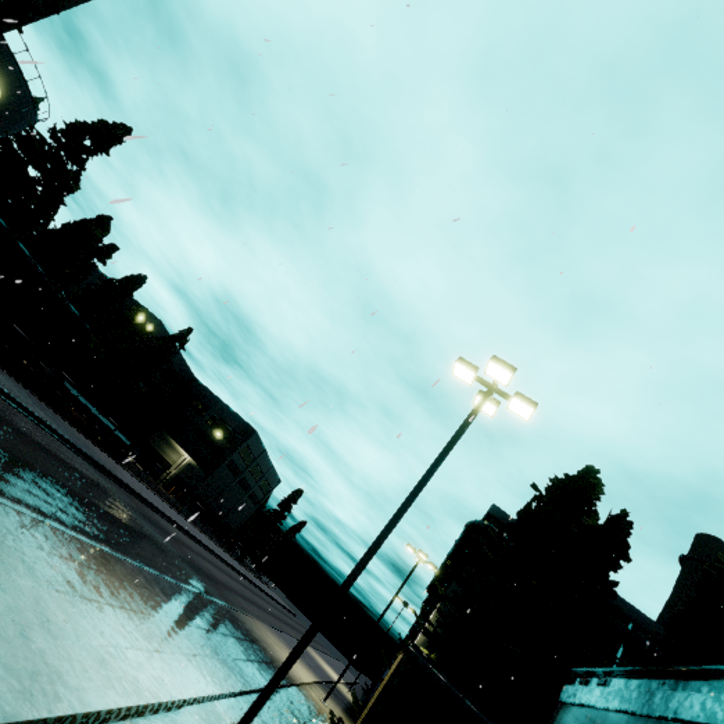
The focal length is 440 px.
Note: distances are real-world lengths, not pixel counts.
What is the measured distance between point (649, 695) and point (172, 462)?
67.8 meters

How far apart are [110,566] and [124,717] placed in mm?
5859

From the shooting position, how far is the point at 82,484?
19905mm

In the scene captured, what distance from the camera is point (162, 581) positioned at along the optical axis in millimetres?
16238

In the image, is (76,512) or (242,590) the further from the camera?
(242,590)

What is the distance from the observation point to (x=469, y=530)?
32.7m

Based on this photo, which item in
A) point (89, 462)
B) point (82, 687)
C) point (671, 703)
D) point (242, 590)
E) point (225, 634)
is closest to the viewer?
point (671, 703)

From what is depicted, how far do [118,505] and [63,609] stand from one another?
17.4m

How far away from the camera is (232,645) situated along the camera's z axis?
57.2 feet

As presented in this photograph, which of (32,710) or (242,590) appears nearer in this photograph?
(32,710)

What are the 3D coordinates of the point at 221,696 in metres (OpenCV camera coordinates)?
(-3.52, 8.37, 11.78)

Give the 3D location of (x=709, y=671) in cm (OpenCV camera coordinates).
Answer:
(130, 115, 174)

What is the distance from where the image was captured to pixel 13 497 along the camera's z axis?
37.1 feet

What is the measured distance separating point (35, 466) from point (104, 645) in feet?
32.8

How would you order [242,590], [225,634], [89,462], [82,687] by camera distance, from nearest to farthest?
[82,687] < [225,634] < [89,462] < [242,590]

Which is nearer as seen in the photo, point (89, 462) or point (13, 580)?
point (13, 580)

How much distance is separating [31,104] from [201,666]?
41.8 metres

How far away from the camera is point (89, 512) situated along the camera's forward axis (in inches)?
662

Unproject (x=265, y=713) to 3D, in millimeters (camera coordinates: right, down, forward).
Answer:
(-2939, 10738, 14424)

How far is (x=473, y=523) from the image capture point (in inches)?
1273

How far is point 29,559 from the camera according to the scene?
27.6ft

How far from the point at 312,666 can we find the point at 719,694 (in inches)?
1662

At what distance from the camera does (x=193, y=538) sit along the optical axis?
42.7 metres
